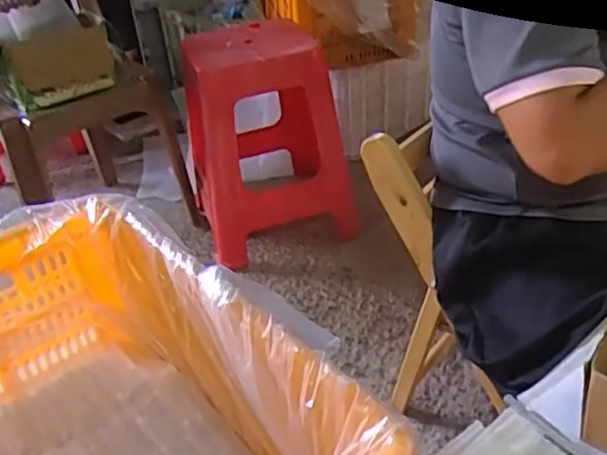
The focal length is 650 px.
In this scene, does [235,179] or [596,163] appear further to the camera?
[235,179]

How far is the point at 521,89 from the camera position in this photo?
612 mm

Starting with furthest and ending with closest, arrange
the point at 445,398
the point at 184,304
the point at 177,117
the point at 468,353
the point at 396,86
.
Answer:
1. the point at 177,117
2. the point at 396,86
3. the point at 445,398
4. the point at 468,353
5. the point at 184,304

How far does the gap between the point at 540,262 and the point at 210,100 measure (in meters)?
0.731

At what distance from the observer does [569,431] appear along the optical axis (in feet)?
1.517

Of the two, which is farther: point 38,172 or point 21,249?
point 38,172

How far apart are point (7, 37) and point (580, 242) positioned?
3.632ft

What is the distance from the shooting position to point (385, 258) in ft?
4.854

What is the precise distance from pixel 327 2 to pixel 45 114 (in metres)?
0.634

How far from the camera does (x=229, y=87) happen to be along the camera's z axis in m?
1.233

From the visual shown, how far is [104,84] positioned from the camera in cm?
131.6

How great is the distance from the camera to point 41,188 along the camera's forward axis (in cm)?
127.9

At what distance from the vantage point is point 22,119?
121.7 centimetres

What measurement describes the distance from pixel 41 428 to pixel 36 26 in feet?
2.947

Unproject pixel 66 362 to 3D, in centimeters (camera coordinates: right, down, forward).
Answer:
(-27.7, 15.8, 76.0)

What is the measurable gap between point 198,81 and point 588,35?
80.2 centimetres

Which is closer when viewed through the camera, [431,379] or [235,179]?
[431,379]

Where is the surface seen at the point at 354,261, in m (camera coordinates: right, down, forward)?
(0.115, 0.078, 1.468)

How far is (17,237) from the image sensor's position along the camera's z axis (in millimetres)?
663

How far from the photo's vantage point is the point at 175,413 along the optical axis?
2.261 ft

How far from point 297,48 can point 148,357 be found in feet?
2.537

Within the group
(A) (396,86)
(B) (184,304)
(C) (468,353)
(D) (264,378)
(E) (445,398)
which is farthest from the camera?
(A) (396,86)

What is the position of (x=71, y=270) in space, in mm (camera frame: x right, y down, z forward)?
(-256, 47, 718)
